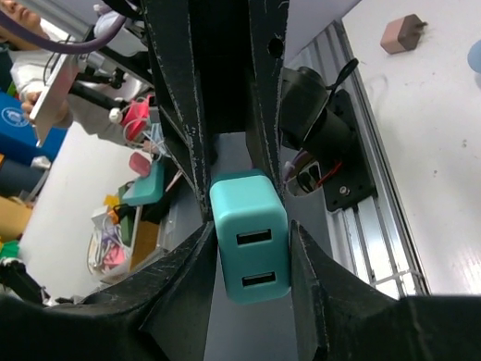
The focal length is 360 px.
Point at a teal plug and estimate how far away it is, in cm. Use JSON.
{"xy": [250, 212], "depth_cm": 12.9}
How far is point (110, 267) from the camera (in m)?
1.23
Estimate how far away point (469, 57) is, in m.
0.38
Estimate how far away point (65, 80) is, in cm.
79.1
